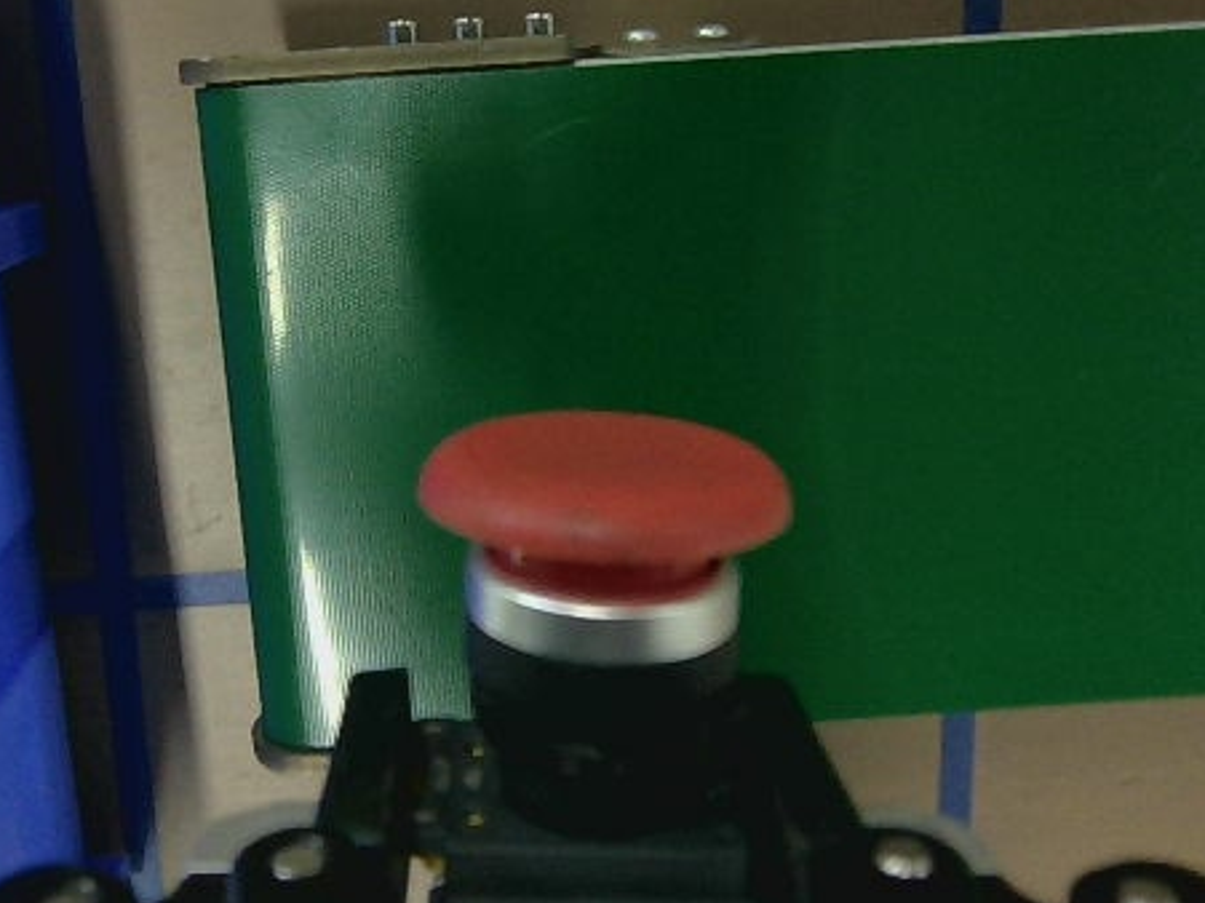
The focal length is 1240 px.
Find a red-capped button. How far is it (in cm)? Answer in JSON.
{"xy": [581, 487], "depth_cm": 14.8}
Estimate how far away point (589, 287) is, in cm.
26.5
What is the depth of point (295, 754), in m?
0.282
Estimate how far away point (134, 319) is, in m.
0.333
